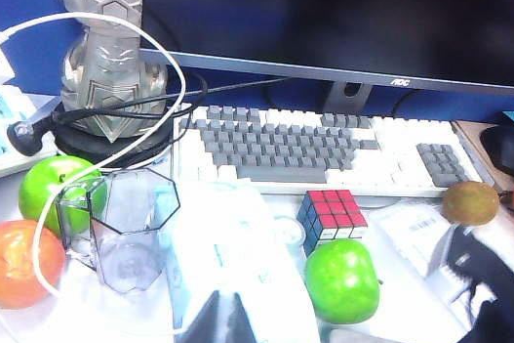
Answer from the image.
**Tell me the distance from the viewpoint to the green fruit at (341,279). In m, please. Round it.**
The green fruit at (341,279) sits about 0.42 m away.

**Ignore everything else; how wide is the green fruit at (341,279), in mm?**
Approximately 67 mm.

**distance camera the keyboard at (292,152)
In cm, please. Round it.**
The camera is 60 cm from the keyboard at (292,152).

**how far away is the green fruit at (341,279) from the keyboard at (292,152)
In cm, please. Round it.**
Roughly 21 cm in a straight line.

